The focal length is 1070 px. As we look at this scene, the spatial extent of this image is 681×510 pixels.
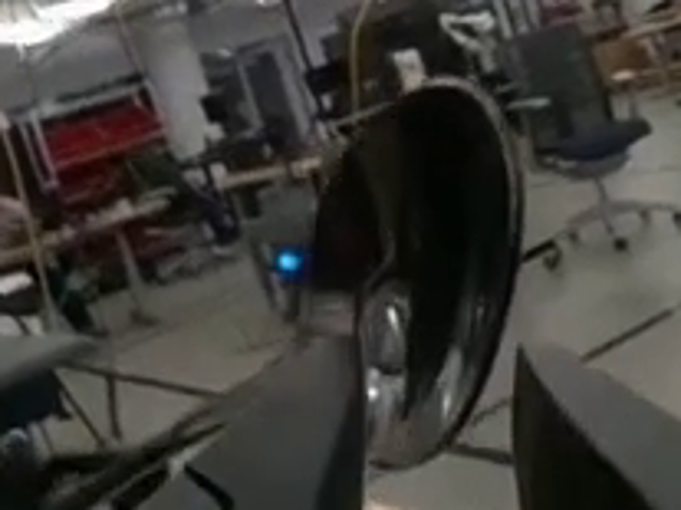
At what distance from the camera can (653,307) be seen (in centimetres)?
400.2

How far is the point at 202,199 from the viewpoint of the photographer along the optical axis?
230.78 inches

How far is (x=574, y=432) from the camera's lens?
0.085m

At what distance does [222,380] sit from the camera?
480.3 centimetres

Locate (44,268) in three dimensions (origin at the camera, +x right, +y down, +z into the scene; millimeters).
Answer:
(-1568, 65, 5686)

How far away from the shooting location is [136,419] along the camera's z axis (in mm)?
4667

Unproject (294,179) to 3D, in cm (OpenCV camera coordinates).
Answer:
(-24.9, -41.6, 581.7)

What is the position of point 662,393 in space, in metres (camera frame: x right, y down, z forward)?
(0.973, 0.414, 3.248)

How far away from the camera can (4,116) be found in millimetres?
5527

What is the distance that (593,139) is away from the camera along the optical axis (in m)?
5.223

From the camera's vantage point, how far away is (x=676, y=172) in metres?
6.048

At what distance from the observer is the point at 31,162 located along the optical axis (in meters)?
5.599

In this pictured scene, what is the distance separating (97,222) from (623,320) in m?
2.957
